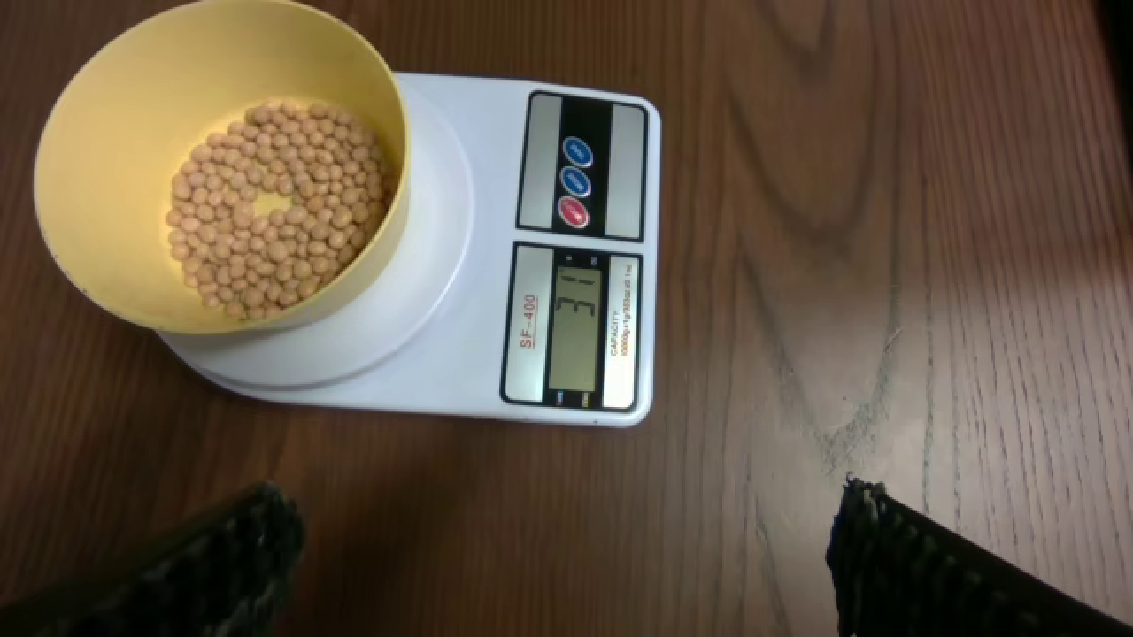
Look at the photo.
How much is the width of the display at pixel <576, 282>? In cm, please. Just the number.
1.8
The display at pixel <576, 282>, length end to end? In cm, please. Just the number.
5.2
Tell me the distance from the camera to the display at pixel <576, 282>. In cm, please. Just the number.
24.4
